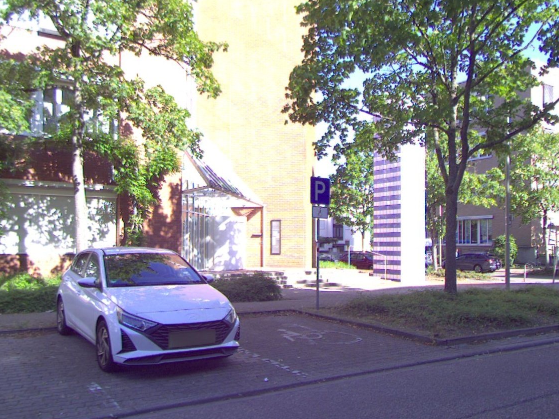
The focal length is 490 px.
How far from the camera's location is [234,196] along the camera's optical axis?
22322 millimetres

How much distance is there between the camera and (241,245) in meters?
22.4

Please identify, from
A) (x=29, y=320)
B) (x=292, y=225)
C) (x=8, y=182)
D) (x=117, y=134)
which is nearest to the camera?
(x=29, y=320)

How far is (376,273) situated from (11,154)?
16.4m

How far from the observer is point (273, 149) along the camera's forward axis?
2493cm

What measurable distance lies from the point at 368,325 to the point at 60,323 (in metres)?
5.35

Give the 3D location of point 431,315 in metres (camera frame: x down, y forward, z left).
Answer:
(1.90, 9.31, -2.79)

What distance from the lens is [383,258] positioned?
23.5 m

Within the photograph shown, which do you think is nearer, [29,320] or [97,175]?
[29,320]

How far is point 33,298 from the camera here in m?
10.6

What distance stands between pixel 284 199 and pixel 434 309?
50.6 feet

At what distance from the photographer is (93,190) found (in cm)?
1663

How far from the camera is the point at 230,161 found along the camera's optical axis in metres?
25.2

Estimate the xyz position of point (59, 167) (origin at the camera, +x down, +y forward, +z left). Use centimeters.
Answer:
(-133, 1596, 729)

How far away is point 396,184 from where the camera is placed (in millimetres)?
23192

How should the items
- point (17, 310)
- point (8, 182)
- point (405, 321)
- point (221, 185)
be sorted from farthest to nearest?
point (221, 185)
point (8, 182)
point (17, 310)
point (405, 321)

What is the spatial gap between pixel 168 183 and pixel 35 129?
4798 mm

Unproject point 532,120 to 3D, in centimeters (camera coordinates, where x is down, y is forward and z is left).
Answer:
(-198, 1213, -586)

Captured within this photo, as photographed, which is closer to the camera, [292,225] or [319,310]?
[319,310]

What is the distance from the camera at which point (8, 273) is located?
13.8 metres

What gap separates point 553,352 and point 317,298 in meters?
6.28

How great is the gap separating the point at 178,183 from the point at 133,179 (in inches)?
90.4

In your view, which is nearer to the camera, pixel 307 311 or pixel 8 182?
pixel 307 311
